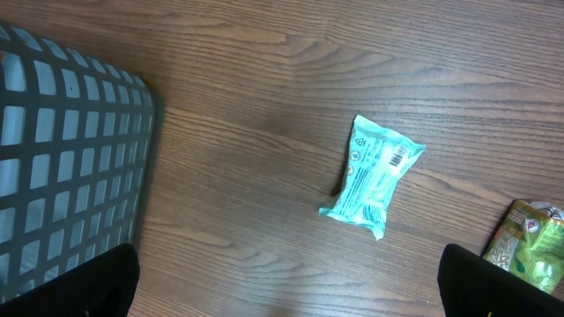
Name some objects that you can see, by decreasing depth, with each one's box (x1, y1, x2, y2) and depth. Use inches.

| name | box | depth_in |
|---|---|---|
| light blue plastic packet | [319, 115, 426, 240] | 12.9 |
| green snack package | [483, 200, 564, 294] | 11.4 |
| gray plastic basket | [0, 20, 163, 302] | 9.5 |

